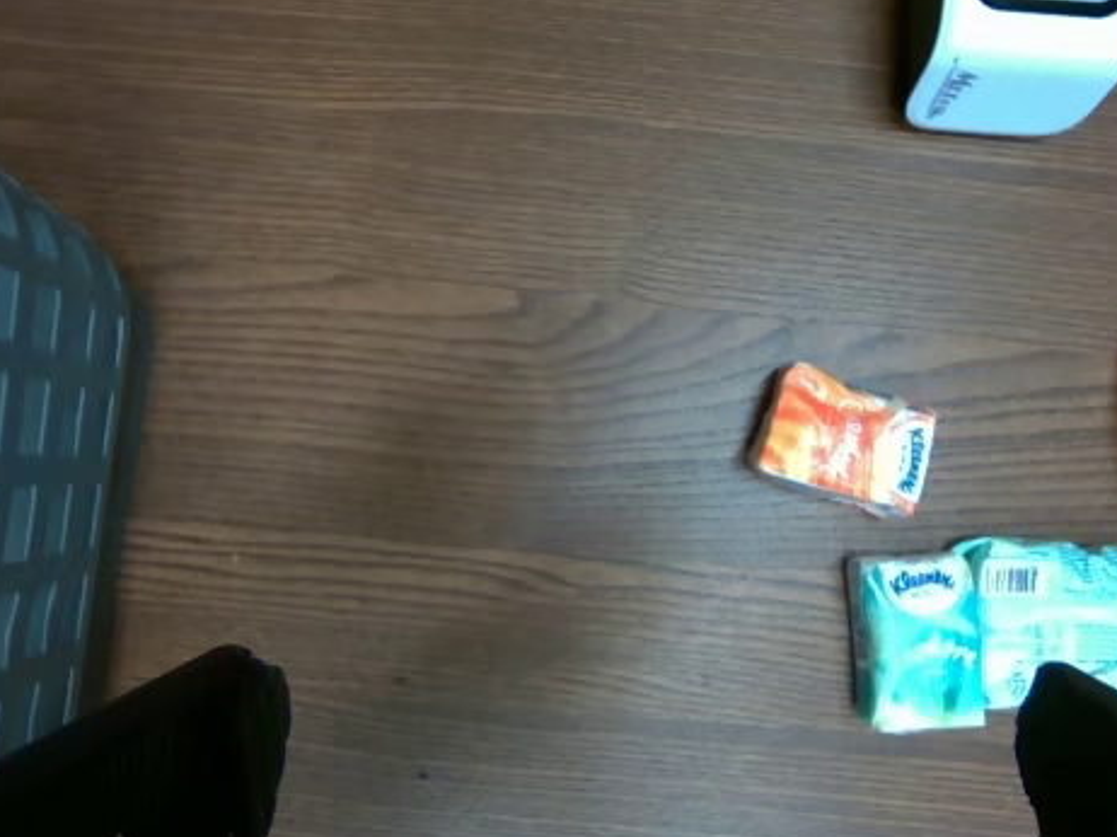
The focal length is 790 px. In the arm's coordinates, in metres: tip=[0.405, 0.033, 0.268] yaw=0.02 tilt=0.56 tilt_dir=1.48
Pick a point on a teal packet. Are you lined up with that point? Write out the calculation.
Teal packet: at (910, 593)
Spot straight below the gripper: (603, 549)
Gap right in the image: about 0.135 m
Gap up in the image: about -0.016 m
Image right, in the arm's axes = (cos(yaw), sin(yaw)) = (cos(0.02), sin(0.02)) = (1.000, 0.020)
Image up, in the arm's axes = (-sin(yaw), cos(yaw)) = (-0.020, 1.000)
Move = gap right * image right + gap up * image up = 0.135 * (1.000, 0.020) + (-0.016) * (-0.020, 1.000) = (0.135, -0.013) m
Target = tip + move = (0.405, 0.033) + (0.135, -0.013) = (0.540, 0.020) m
Distance to move = sqrt(0.135^2 + (-0.013)^2) = 0.136 m
Lined up (within 0.02 m)? 0.136 >= 0.02, so no
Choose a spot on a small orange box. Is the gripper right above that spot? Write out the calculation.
Small orange box: at (845, 443)
Spot straight below the gripper: (603, 549)
Gap right in the image: about 0.105 m
Gap up in the image: about 0.049 m
Image right, in the arm's axes = (cos(yaw), sin(yaw)) = (cos(0.02), sin(0.02)) = (1.000, 0.020)
Image up, in the arm's axes = (-sin(yaw), cos(yaw)) = (-0.020, 1.000)
Move = gap right * image right + gap up * image up = 0.105 * (1.000, 0.020) + 0.049 * (-0.020, 1.000) = (0.104, 0.051) m
Target = tip + move = (0.405, 0.033) + (0.104, 0.051) = (0.509, 0.084) m
Distance to move = sqrt(0.104^2 + 0.051^2) = 0.116 m
Lined up (within 0.02 m)? 0.116 >= 0.02, so no
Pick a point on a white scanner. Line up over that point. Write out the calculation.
White scanner: at (1026, 56)
Spot straight below the gripper: (603, 549)
Gap right in the image: about 0.177 m
Gap up in the image: about 0.216 m
Image right, in the arm's axes = (cos(yaw), sin(yaw)) = (cos(0.02), sin(0.02)) = (1.000, 0.020)
Image up, in the arm's axes = (-sin(yaw), cos(yaw)) = (-0.020, 1.000)
Move = gap right * image right + gap up * image up = 0.177 * (1.000, 0.020) + 0.216 * (-0.020, 1.000) = (0.173, 0.220) m
Target = tip + move = (0.405, 0.033) + (0.173, 0.220) = (0.578, 0.253) m
Distance to move = sqrt(0.173^2 + 0.220^2) = 0.280 m
Already lined up (within 0.02 m)? 0.280 >= 0.02, so no
